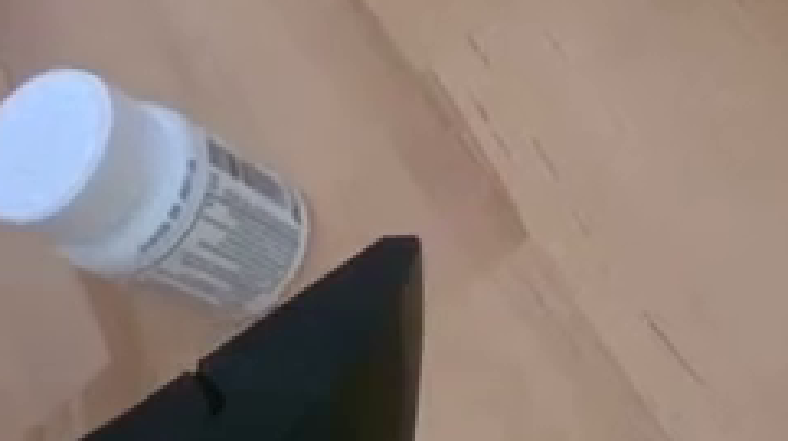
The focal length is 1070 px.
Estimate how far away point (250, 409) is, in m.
0.069
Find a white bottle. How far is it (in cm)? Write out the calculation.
Pixel: (106, 174)
Edge pixels: (103, 275), (182, 117)
Size in the image = √((182 − 103)² + (275 − 117)²) = 177 px
True size ≈ 4.7 cm
Distance from the camera = focal length × true size / size in the image = 1070 × 4.7 / 177 = 28.4 cm
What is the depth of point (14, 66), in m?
0.429
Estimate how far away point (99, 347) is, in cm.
35.7
